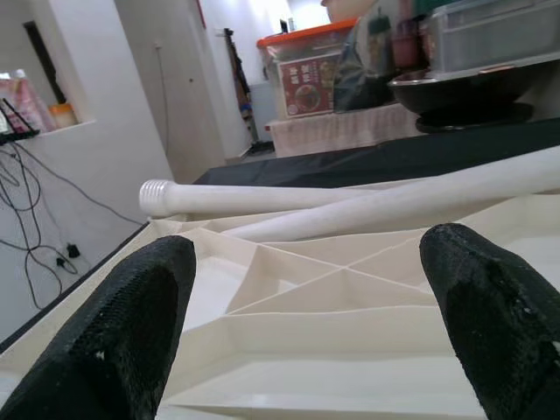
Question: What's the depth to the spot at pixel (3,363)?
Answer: It's about 23.5 centimetres away.

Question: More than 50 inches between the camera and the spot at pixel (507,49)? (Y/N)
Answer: N.

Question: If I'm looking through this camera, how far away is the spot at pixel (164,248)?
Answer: The camera is 8.7 centimetres from the spot at pixel (164,248).

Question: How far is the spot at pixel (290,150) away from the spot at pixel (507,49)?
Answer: I'd say 67.0 centimetres.

